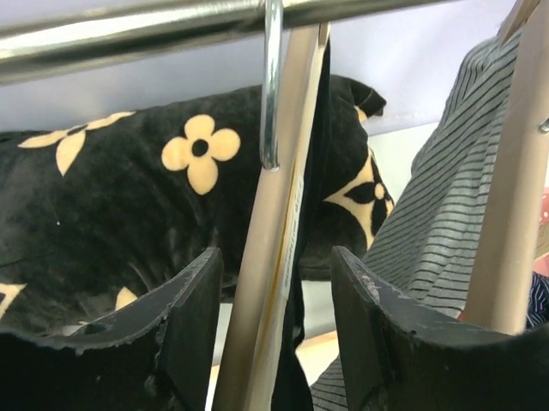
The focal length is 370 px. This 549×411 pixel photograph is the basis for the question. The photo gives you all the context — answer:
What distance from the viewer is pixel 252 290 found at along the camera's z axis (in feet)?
0.378

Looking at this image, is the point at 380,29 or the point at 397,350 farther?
the point at 380,29

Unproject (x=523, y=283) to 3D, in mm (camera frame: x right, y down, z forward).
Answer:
(90, 28, 131)

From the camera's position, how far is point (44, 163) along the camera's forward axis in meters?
0.487

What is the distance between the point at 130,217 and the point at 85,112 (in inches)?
8.76

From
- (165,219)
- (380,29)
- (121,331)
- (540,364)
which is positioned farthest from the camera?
(380,29)

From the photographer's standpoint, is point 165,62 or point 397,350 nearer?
point 397,350

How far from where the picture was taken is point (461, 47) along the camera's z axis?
63.1cm

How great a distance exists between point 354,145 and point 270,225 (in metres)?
0.416

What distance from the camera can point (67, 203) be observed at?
45.6 cm

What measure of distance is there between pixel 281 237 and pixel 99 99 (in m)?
0.533

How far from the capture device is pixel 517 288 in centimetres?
13.0

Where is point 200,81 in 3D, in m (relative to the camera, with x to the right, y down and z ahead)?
(-0.114, -0.190, 0.570)

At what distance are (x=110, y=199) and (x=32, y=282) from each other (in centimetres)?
13.4

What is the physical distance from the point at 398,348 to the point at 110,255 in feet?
1.456

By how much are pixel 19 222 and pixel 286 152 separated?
0.450 m

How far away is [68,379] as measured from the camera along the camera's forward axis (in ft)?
0.151

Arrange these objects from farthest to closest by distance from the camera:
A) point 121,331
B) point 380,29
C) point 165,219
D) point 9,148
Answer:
point 380,29
point 9,148
point 165,219
point 121,331

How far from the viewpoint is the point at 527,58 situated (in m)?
0.176

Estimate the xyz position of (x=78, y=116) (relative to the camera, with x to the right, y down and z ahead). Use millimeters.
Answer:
(-300, -136, 571)

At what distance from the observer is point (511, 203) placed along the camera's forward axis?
0.145m

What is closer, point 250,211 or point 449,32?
point 250,211

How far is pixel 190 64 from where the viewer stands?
54.1cm
